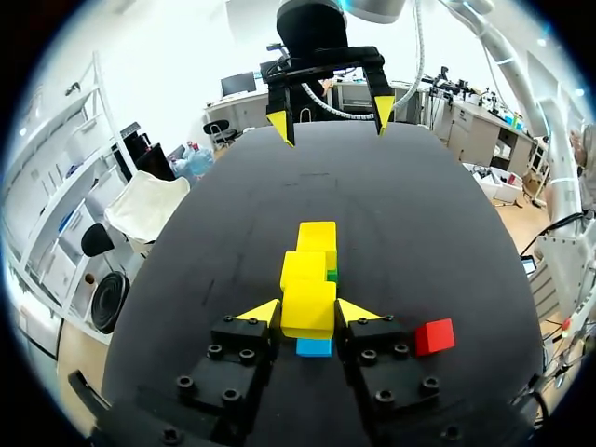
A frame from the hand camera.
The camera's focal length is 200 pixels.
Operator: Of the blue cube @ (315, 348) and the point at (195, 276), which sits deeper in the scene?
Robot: the point at (195, 276)
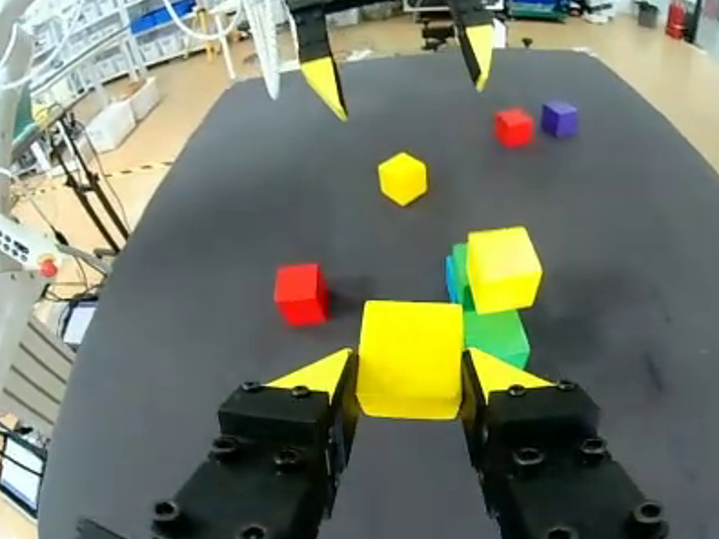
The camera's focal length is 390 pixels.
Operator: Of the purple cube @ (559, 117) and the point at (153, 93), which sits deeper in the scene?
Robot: the point at (153, 93)
